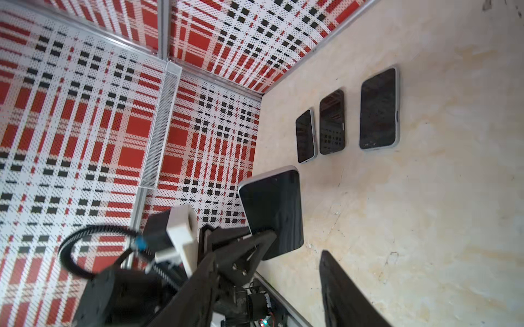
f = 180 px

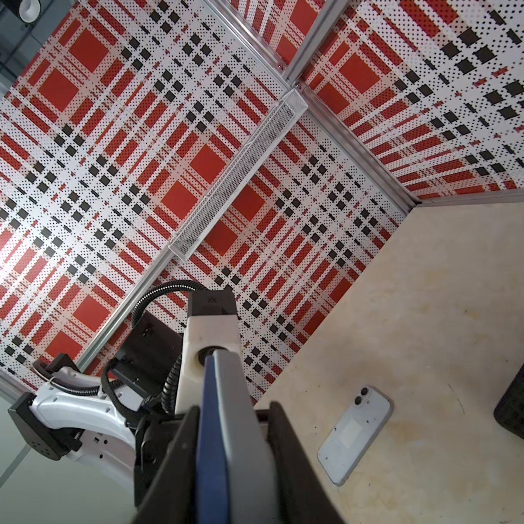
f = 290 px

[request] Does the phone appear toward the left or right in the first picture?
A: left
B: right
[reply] B
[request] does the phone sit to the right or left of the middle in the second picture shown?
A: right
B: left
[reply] A
